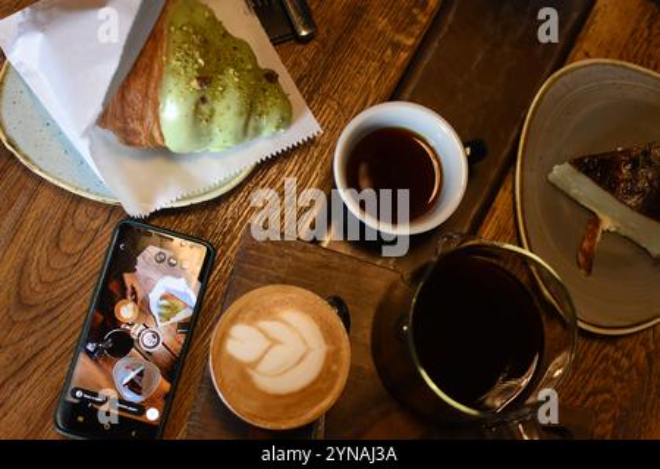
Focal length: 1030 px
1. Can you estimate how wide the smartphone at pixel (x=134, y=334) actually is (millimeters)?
The smartphone at pixel (x=134, y=334) is roughly 68 mm across.
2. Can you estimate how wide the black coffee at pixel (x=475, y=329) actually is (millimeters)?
The black coffee at pixel (x=475, y=329) is roughly 76 mm across.
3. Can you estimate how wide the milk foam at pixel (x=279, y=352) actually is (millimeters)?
The milk foam at pixel (x=279, y=352) is roughly 63 mm across.
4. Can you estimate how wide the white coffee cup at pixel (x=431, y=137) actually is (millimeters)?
The white coffee cup at pixel (x=431, y=137) is roughly 86 mm across.
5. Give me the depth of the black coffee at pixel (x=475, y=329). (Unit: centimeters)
The estimated depth of the black coffee at pixel (x=475, y=329) from the camera is 60.8 cm.
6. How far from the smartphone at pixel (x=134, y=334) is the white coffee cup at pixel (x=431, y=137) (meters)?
The direct distance between the white coffee cup at pixel (x=431, y=137) and the smartphone at pixel (x=134, y=334) works out to 0.238 m.
